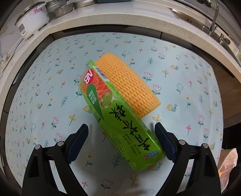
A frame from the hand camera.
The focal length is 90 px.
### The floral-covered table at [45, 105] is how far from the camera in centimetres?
15.0

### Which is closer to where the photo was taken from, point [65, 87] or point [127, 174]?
point [127, 174]

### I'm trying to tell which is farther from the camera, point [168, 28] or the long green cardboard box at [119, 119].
point [168, 28]

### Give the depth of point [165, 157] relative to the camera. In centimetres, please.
10.5

